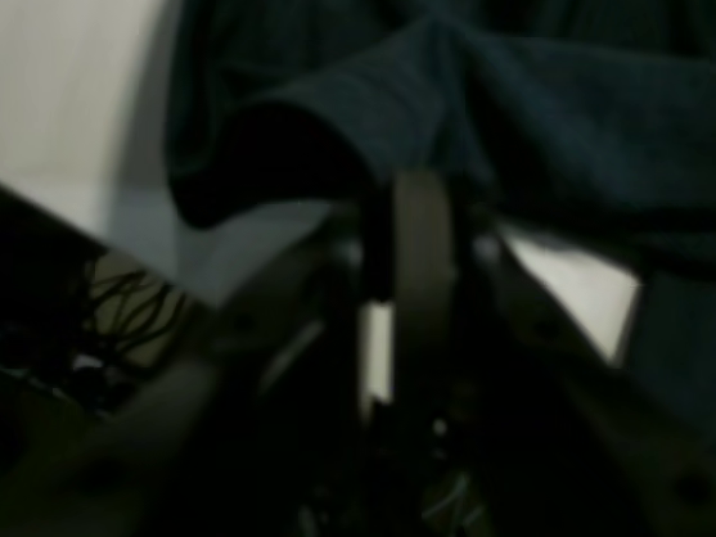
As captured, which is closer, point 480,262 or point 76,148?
point 480,262

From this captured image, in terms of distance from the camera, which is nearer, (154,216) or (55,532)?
(55,532)

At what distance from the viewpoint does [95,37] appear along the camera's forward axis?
0.152 m

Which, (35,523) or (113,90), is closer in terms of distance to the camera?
(35,523)

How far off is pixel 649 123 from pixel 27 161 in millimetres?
139

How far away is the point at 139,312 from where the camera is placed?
772 millimetres

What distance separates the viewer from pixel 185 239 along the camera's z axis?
0.155 meters

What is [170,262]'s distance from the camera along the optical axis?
0.505ft

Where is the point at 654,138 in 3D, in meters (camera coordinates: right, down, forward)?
(0.071, -0.031, 0.162)

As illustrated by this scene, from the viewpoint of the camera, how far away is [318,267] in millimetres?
96

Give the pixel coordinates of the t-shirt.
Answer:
(651,52)

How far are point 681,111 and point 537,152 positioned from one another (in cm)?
3.9

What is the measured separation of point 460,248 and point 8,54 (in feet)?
0.354

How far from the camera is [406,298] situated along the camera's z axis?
0.324 feet

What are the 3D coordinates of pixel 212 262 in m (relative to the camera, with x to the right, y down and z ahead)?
(-0.031, -0.001, 0.154)

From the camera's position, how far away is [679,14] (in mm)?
177

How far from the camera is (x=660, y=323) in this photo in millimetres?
177

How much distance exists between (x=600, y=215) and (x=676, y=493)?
0.112 meters
